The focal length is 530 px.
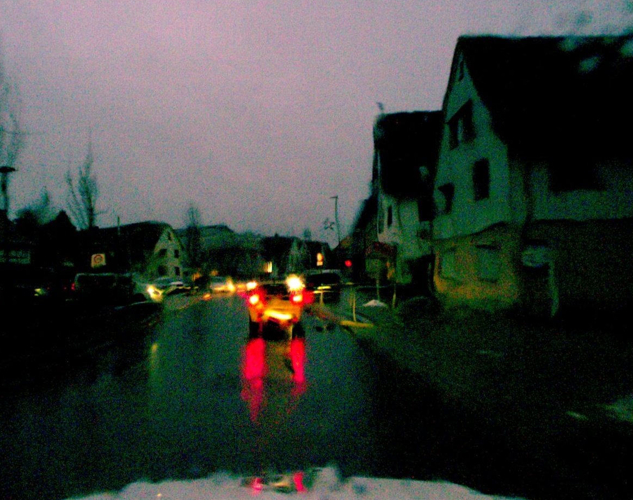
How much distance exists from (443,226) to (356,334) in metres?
10.7

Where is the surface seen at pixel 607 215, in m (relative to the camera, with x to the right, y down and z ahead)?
(8.63, -0.98, 16.56)

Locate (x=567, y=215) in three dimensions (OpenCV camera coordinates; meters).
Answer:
(7.43, -0.98, 16.46)

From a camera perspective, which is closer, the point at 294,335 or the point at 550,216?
the point at 294,335

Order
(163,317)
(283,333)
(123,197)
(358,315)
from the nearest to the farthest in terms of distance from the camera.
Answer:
(283,333) → (358,315) → (163,317) → (123,197)

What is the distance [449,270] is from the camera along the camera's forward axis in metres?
22.3

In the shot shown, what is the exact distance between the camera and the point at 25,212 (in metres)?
23.7

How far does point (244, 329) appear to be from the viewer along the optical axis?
576 inches

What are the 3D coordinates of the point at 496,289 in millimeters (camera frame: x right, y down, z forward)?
(5844, 1287, 17735)

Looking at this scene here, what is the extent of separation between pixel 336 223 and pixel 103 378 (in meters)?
42.2

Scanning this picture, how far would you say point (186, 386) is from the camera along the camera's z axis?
7.37 metres

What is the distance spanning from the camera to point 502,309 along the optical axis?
17185 mm

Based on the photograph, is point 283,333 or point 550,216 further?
point 550,216

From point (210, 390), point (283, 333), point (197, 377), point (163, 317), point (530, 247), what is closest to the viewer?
point (210, 390)

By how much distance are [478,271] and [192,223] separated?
2949cm

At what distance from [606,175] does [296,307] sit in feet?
33.1

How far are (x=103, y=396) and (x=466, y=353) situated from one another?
6.32 metres

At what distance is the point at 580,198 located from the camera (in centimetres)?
1653

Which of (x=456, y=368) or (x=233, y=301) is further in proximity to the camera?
(x=233, y=301)

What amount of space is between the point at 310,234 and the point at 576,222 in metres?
43.0

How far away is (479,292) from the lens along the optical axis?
63.0 ft

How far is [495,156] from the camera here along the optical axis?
17335mm

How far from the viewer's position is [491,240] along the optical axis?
17.6 m
